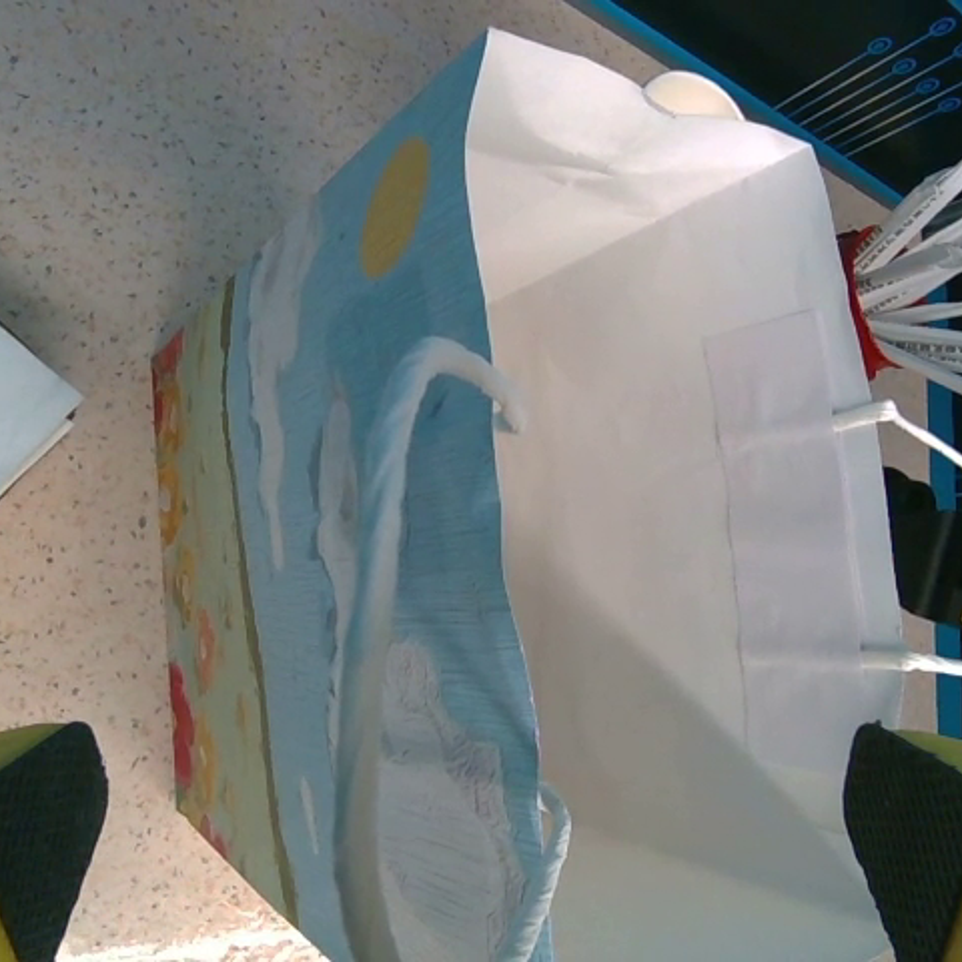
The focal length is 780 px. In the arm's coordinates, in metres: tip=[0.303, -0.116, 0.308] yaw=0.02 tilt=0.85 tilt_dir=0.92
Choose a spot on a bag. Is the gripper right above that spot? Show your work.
Bag: at (652, 566)
Spot straight below the gripper: (77, 648)
Offset right in the image: about 0.152 m
Offset up in the image: about 0.033 m
Image right, in the arm's axes = (cos(yaw), sin(yaw)) = (cos(0.02), sin(0.02)) = (1.000, 0.020)
Image up, in the arm's axes = (-sin(yaw), cos(yaw)) = (-0.020, 1.000)
Move = offset right * image right + offset up * image up = 0.152 * (1.000, 0.020) + 0.033 * (-0.020, 1.000) = (0.151, 0.036) m
New position = tip + move = (0.303, -0.116) + (0.151, 0.036) = (0.454, -0.080) m
Length of the move = sqrt(0.151^2 + 0.036^2) = 0.155 m
Lined up (within 0.02 m)? 0.155 >= 0.02, so no
